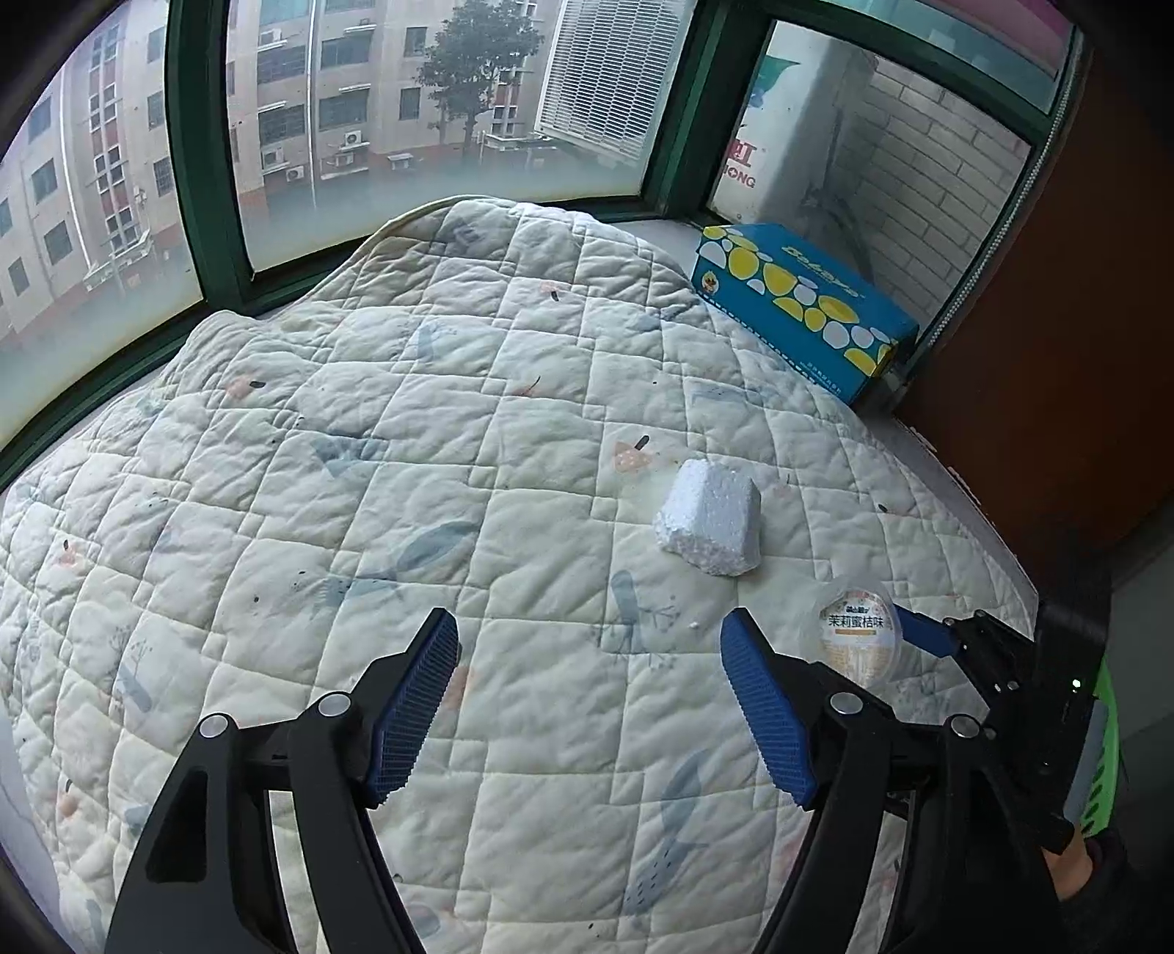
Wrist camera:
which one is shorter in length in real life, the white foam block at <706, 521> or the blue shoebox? the white foam block
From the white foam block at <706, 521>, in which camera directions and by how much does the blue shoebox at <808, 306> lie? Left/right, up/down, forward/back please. 13.7cm to the right, 18.8cm up, 10.8cm forward
